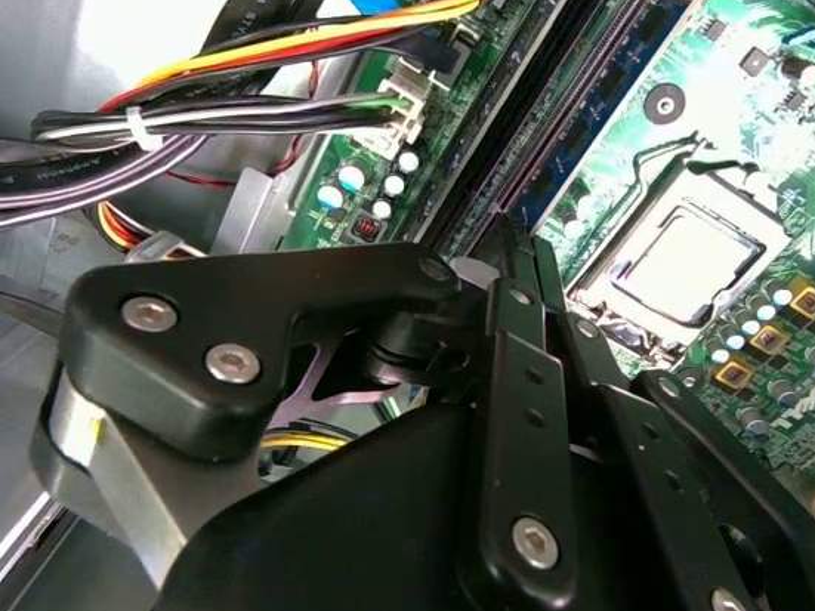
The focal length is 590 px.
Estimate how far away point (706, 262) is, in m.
0.193
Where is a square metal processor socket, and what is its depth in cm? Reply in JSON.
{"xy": [688, 250], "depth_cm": 19.1}
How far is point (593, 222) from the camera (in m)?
0.192
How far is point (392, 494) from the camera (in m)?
0.070
